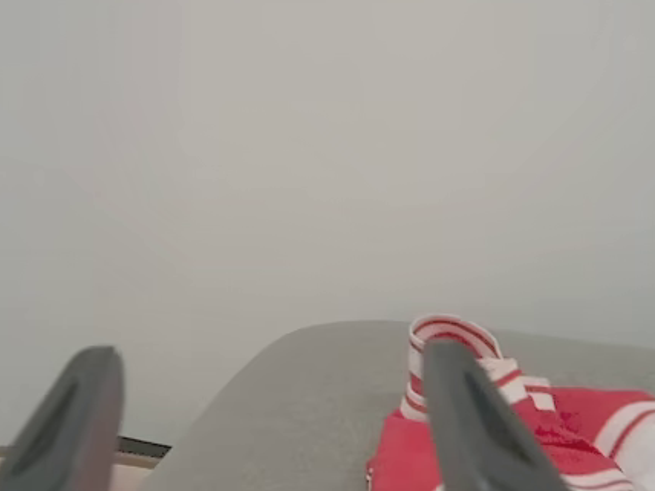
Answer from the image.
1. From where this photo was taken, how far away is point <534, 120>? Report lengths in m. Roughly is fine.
0.66
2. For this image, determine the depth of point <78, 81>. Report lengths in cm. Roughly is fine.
77
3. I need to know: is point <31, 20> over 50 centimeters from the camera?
Yes.
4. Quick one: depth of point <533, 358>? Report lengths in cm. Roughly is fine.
53
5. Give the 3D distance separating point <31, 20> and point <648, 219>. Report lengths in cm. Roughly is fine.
60
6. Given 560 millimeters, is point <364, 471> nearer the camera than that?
Yes.
